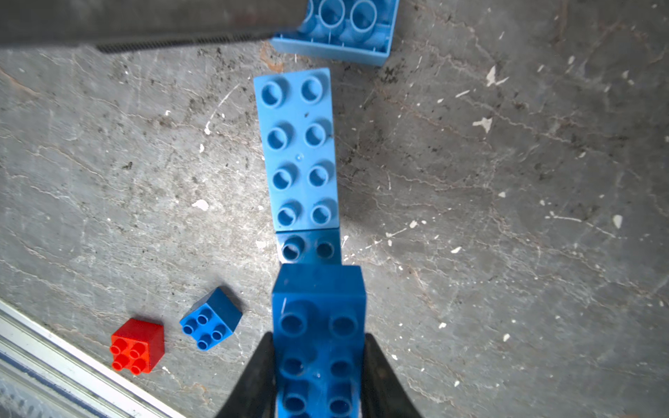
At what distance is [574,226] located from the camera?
0.171 meters

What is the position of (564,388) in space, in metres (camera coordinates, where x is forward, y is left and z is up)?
(0.212, -0.195, -0.142)

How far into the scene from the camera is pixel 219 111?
15.3cm

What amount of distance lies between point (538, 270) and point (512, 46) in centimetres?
14.3

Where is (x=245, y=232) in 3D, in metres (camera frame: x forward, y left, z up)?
(0.176, 0.068, -0.017)

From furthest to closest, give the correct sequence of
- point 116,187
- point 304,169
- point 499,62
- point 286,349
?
1. point 116,187
2. point 499,62
3. point 304,169
4. point 286,349

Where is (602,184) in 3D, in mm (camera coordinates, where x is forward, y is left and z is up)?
(163, -173, 15)

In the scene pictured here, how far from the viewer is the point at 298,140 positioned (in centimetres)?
10.1

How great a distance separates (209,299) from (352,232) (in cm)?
12.0

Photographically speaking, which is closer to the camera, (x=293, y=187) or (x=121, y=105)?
(x=293, y=187)

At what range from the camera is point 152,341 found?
191mm

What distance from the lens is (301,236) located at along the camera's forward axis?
0.112 meters

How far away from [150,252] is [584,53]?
315 mm

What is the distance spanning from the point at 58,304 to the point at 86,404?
0.116 meters

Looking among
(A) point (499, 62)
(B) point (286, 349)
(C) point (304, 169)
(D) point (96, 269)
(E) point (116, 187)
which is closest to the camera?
(B) point (286, 349)

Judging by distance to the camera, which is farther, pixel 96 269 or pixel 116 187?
pixel 96 269

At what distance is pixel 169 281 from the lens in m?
0.190

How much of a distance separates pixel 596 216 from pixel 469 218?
0.270 ft

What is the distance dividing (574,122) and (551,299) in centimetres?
12.0

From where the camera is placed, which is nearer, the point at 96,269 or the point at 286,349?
the point at 286,349

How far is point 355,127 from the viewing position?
154 millimetres

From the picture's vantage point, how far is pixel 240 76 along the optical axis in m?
0.147

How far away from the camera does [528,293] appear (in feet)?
0.611
